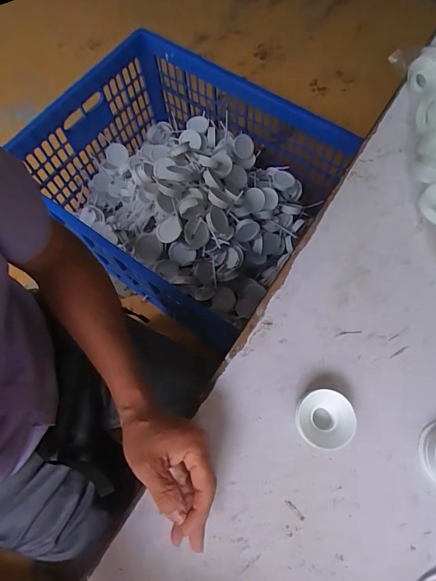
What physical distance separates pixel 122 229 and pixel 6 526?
29.75 inches

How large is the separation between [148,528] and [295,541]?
0.478ft

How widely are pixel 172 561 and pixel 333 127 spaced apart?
0.99 m

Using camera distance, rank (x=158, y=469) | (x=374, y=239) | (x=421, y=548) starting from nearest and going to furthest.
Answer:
(x=158, y=469)
(x=421, y=548)
(x=374, y=239)

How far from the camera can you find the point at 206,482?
31.2 cm

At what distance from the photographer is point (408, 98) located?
51.6 cm

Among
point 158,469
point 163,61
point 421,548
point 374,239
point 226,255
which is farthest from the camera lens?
point 163,61

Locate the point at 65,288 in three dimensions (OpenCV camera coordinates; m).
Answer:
(-0.163, -0.002, 0.389)

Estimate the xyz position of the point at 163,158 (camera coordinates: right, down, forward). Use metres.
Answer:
(-0.158, -0.385, 1.053)

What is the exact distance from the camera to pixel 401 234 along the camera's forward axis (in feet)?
1.51

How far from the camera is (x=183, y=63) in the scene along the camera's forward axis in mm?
1131

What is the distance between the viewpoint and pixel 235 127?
1189 mm

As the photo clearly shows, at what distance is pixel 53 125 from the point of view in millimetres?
1063

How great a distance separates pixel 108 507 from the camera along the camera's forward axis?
53.3 centimetres

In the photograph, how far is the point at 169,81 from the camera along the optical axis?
1.25 meters

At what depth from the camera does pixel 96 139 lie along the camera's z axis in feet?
4.08

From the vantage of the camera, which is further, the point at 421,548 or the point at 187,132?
the point at 187,132

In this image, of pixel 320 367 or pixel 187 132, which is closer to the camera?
pixel 320 367

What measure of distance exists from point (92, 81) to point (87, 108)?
3.43 inches

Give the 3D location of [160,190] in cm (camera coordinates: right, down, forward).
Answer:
(-14.7, -26.1, 93.7)

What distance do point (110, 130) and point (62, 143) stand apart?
0.20 m

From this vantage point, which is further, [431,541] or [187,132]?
[187,132]

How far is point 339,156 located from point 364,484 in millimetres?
934
